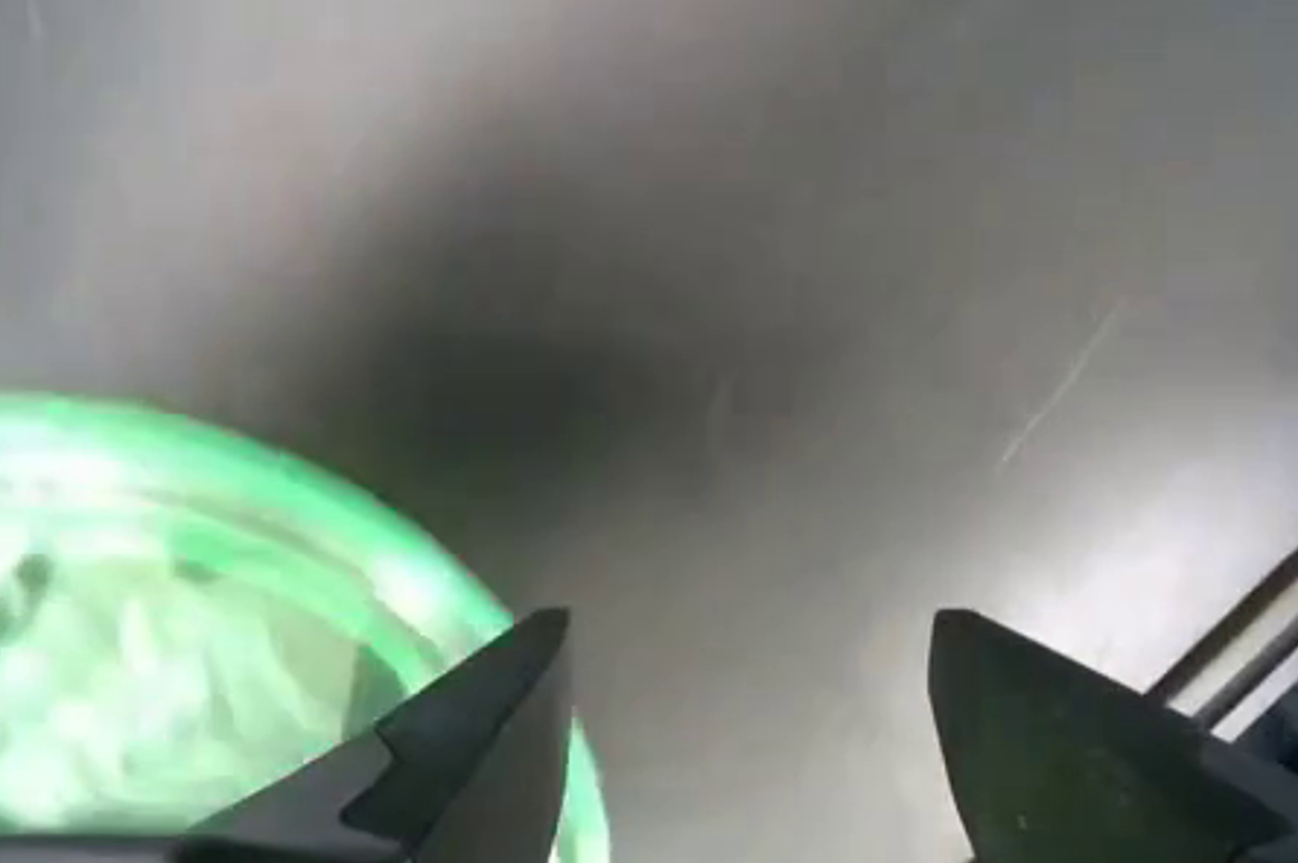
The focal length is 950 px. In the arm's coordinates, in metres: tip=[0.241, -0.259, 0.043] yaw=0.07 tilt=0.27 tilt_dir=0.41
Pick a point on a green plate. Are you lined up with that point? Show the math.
Green plate: at (13, 619)
Where the gripper would land: (636, 510)
Gap right in the image ≈ -0.098 m
Gap up in the image ≈ -0.010 m
Image right, in the arm's axes = (cos(yaw), sin(yaw)) = (cos(0.07), sin(0.07)) = (0.998, 0.070)
Image up, in the arm's axes = (-sin(yaw), cos(yaw)) = (-0.070, 0.998)
Move = gap right × image right + gap up × image up = -0.098 × (0.998, 0.070) + (-0.010) × (-0.070, 0.998) = (-0.097, -0.017) m
Goal = tip + move = (0.241, -0.259) + (-0.097, -0.017) = (0.144, -0.276) m
Distance to move = √((-0.097)² + (-0.017)²) = 0.098 m
Lined up (within 0.02 m)? 0.098 ≥ 0.02, so no
